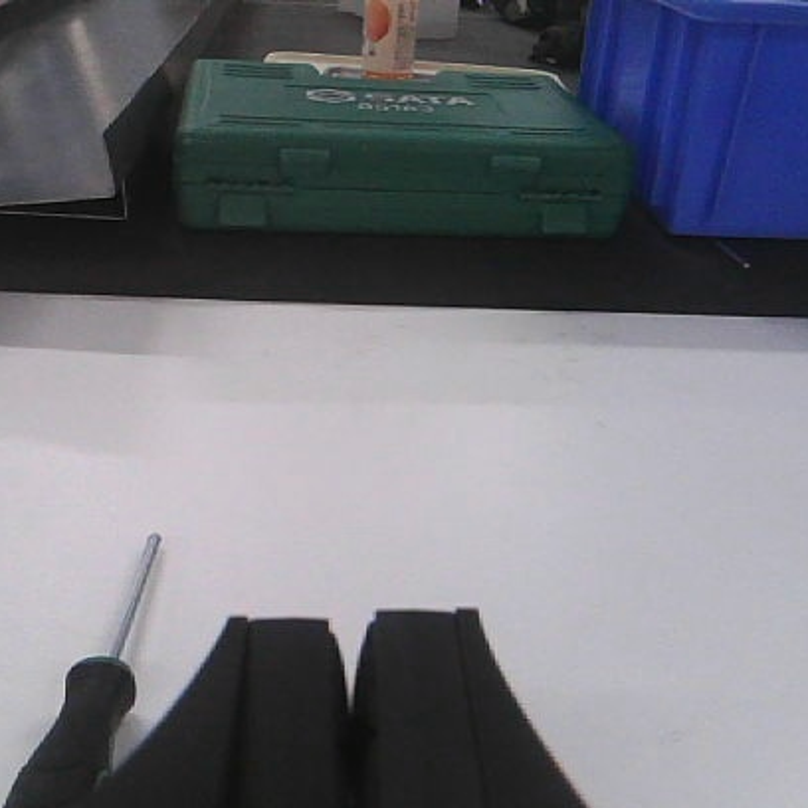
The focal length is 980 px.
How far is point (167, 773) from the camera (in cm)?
8.3
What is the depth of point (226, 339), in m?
0.659
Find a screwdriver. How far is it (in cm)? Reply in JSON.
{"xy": [70, 761], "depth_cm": 32.0}
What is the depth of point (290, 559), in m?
0.459
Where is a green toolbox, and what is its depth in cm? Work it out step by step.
Location: (286, 147)
Edges: (177, 142), (628, 158)
Span in pixels = sqrt((628 - 177)^2 + (158 - 142)^2) = 451 px
Real span: about 32.9 cm
Depth = focal length * real span / span in pixels = 980 * 32.9 / 451 = 71.5 cm
